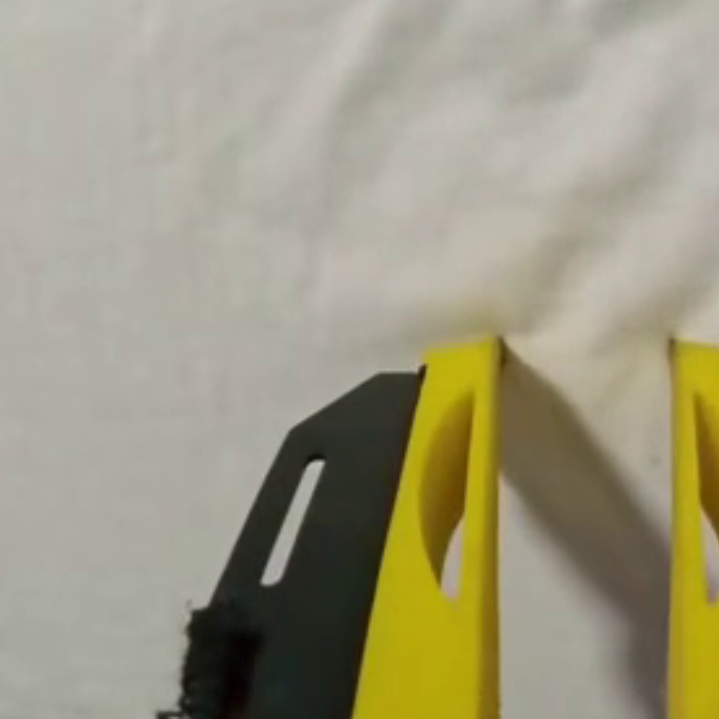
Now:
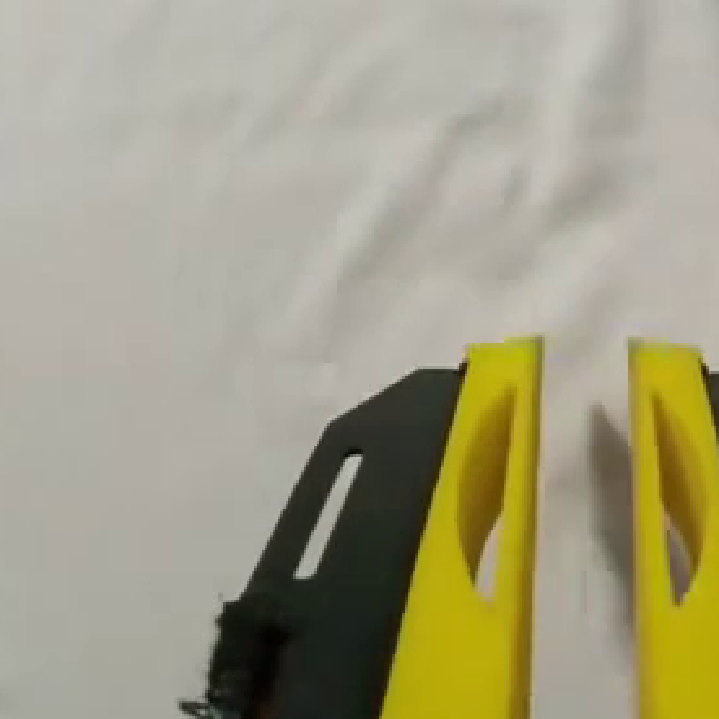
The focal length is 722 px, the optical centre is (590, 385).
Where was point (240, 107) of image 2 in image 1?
out of view
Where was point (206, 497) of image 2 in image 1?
[199, 393]
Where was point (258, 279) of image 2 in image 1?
[235, 122]
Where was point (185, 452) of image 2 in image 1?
[168, 344]
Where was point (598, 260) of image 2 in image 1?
[663, 73]
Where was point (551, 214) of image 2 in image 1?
[603, 17]
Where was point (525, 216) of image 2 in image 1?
[571, 21]
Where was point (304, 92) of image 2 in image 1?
out of view
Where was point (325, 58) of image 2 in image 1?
out of view
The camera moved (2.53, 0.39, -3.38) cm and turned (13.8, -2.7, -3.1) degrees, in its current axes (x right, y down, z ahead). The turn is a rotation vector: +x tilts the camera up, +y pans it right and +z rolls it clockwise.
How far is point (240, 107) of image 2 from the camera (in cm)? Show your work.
In image 1: out of view, so can't triangulate
Depth ≈ 20.5 cm
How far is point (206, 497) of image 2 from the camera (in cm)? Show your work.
In image 1: (199, 393)
Lens distortion: too large to triangulate
Depth ≈ 21.0 cm
